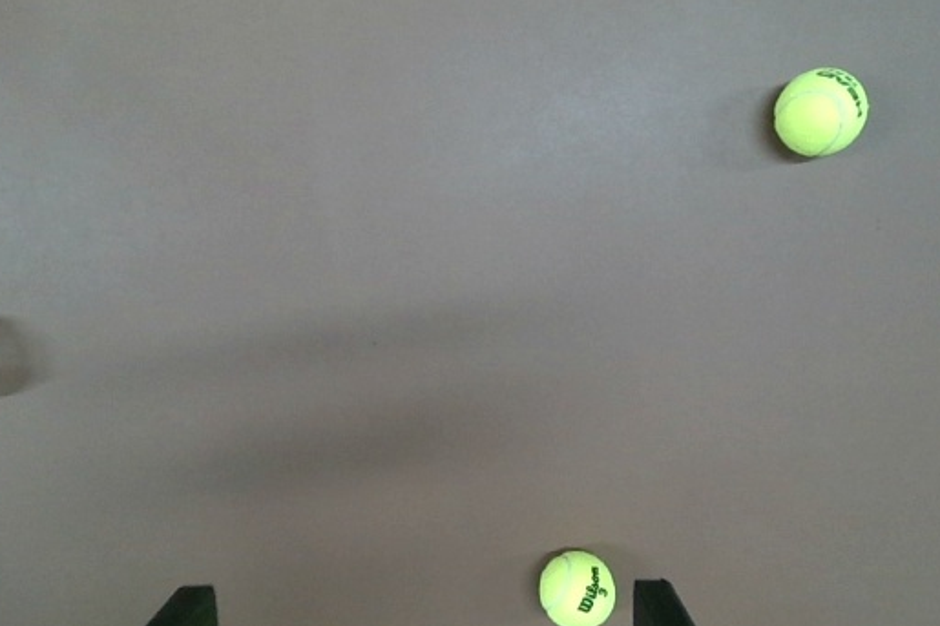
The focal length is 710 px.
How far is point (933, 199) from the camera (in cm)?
59.5
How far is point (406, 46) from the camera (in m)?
0.590
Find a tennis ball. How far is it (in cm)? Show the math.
Pixel: (820, 112)
Edge pixels: (774, 112), (867, 112)
Size in pixels = 867 - 774 = 93 px
Actual size: about 6.8 cm
Distance = focal length * actual size / size in pixels = 710 * 6.8 / 93 = 51.9 cm
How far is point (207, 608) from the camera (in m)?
0.144
